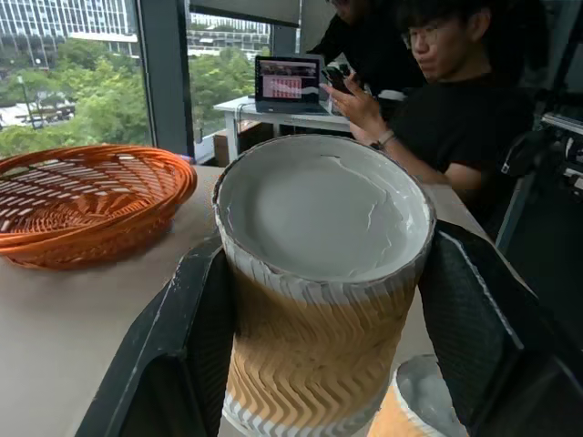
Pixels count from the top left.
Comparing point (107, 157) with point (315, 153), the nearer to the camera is point (315, 153).
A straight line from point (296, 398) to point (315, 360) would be 1.5 cm long.
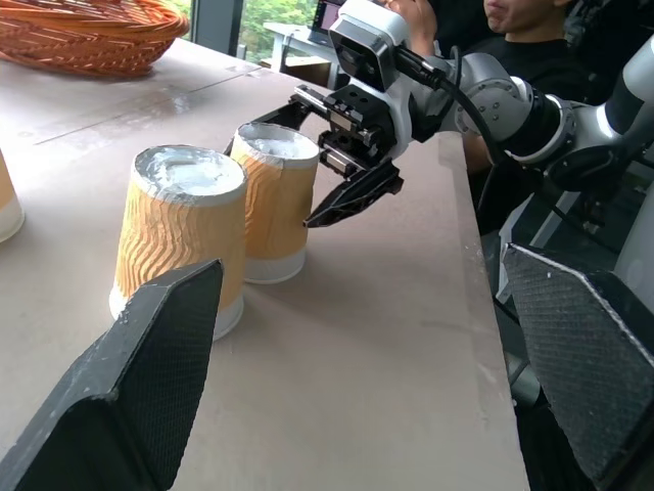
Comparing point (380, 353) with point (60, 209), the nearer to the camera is point (380, 353).
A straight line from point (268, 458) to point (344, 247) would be 17.4 cm long.
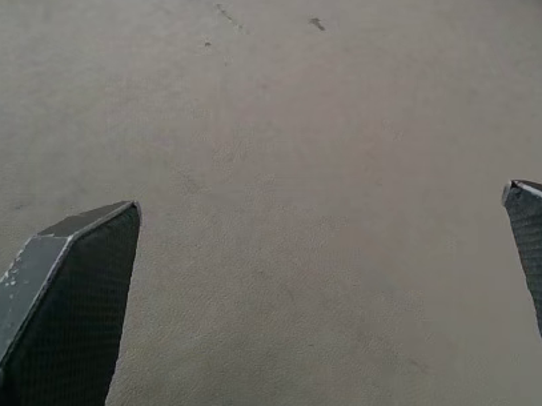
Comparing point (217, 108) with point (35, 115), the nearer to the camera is point (35, 115).
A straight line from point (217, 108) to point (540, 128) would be 13.1 cm long.
